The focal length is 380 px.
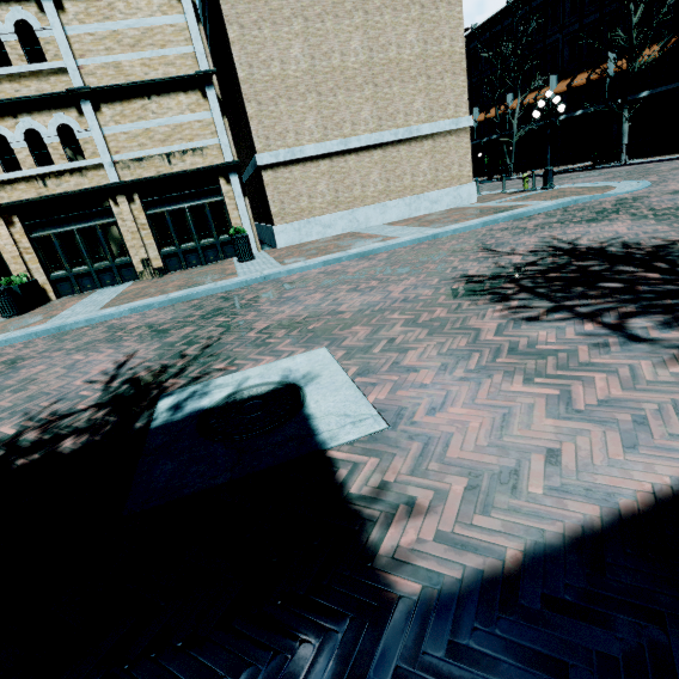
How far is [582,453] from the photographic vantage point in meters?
2.42

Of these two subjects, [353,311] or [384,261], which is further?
[384,261]

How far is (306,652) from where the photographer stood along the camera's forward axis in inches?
65.2

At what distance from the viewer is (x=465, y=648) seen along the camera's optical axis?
156cm

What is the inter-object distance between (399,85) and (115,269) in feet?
43.2

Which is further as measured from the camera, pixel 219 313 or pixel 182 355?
pixel 219 313

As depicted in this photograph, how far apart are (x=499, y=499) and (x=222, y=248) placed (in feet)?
49.1

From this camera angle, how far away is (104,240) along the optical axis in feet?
46.0

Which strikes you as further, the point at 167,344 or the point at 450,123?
the point at 450,123

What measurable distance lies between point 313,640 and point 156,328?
23.2ft

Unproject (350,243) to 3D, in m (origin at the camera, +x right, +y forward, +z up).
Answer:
(0.38, 12.83, 3.22)

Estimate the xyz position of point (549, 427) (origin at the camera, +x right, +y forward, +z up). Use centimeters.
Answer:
(148, 271, -62)

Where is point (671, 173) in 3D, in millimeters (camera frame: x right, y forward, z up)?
(12501, 14582, 6244)

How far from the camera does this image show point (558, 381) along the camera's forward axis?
3213 mm

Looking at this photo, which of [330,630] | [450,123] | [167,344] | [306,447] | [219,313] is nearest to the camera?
[330,630]

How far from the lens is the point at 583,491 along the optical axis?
2161 millimetres

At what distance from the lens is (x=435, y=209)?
56.3 ft

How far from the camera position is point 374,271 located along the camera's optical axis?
8.56 meters

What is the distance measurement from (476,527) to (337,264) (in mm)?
8787

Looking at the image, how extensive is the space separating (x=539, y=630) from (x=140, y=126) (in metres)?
16.4

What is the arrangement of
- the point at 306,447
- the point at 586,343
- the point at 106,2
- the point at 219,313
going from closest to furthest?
the point at 306,447
the point at 586,343
the point at 219,313
the point at 106,2

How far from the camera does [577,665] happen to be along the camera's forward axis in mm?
1444

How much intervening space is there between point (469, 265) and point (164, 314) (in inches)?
261
